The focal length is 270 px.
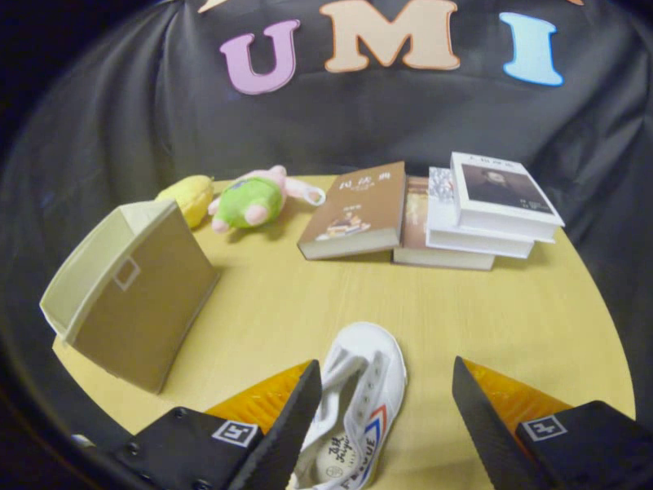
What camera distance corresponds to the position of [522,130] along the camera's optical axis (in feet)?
1.651

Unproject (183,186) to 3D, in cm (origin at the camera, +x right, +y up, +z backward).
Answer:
(-37.9, 17.5, -61.1)

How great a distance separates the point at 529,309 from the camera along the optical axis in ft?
0.934

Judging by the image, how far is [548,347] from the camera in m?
0.233

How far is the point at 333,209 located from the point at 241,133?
23.49 inches

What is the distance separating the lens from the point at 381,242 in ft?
1.264

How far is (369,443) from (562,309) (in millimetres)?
340

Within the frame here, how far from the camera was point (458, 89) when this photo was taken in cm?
52.3

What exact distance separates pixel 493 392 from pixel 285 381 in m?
0.101

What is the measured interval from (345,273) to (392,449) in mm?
292

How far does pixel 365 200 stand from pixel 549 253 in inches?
13.86

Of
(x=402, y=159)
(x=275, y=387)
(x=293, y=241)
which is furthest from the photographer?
(x=402, y=159)

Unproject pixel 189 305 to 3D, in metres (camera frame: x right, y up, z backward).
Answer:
(-0.226, -0.102, -0.382)

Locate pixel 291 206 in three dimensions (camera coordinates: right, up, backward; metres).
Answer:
(-0.082, 0.099, -0.599)

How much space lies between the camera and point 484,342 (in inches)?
10.65

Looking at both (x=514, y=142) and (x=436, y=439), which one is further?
(x=514, y=142)

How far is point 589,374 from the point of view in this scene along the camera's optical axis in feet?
0.587

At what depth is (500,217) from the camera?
0.997 feet

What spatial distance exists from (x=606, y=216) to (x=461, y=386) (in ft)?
2.579

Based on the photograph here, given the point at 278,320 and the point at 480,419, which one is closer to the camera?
the point at 480,419

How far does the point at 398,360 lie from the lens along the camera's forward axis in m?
0.243

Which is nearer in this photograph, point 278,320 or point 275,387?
point 275,387

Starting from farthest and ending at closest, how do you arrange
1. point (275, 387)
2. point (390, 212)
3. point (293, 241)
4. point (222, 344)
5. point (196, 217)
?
point (196, 217)
point (293, 241)
point (390, 212)
point (222, 344)
point (275, 387)
